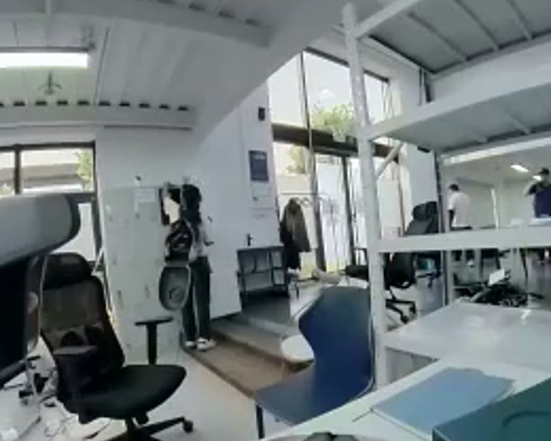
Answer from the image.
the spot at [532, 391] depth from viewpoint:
0.28 metres
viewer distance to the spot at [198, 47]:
2.86 metres
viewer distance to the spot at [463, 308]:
1.25 metres
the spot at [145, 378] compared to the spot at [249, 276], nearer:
the spot at [145, 378]
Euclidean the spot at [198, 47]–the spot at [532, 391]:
3.31 metres
